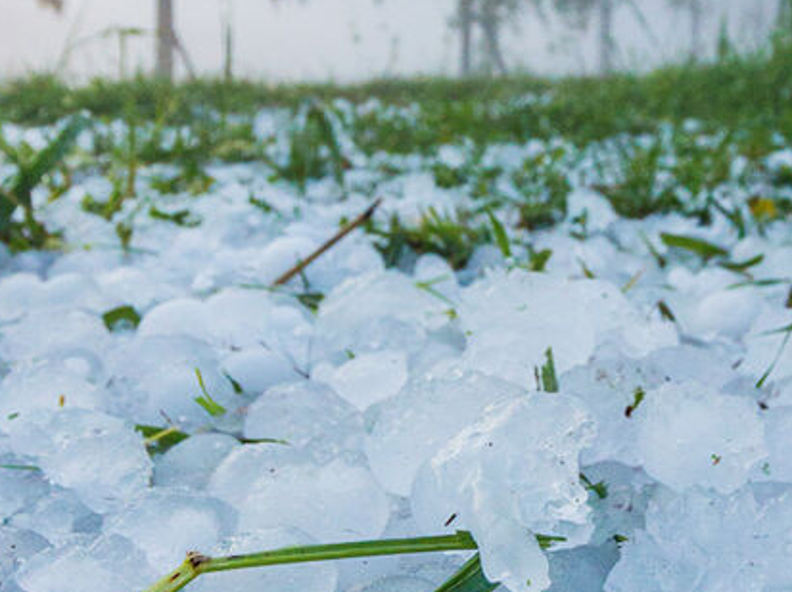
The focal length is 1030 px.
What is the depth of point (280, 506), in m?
0.196
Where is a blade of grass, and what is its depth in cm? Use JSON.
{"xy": [275, 560], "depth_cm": 16.8}
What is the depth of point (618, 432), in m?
0.223
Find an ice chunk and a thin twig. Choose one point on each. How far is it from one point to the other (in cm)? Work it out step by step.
Ice chunk: pixel (729, 589), depth ≈ 17.7 cm
Thin twig: pixel (328, 244), depth ≈ 35.6 cm
Gap across the image ≈ 11.1 cm
Depth gap = 35.6 - 17.7 = 17.9 cm
Total distance = √(gap across the image² + depth gap²) = √(11.1² + 17.9²) = 21.1 cm
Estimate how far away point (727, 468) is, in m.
0.204
